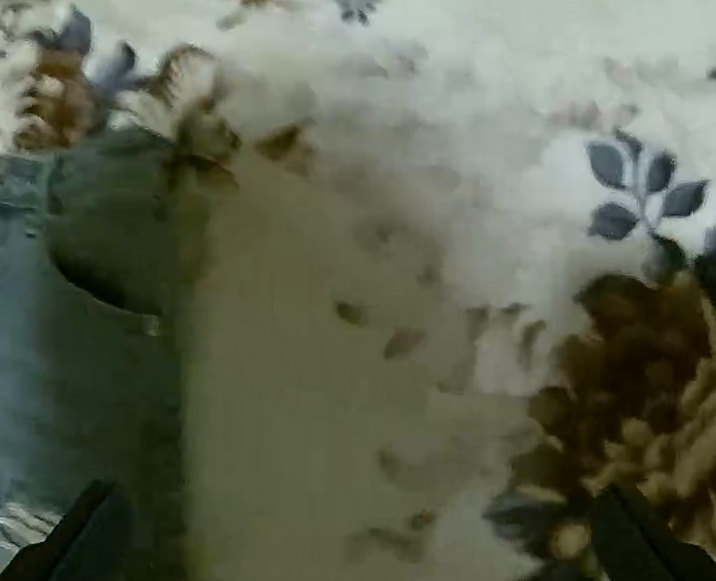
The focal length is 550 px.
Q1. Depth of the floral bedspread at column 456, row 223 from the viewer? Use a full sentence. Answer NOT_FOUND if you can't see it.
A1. Looking through the camera, the floral bedspread at column 456, row 223 is about 0.261 m away.

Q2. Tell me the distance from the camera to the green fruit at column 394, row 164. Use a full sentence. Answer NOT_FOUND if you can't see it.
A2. NOT_FOUND

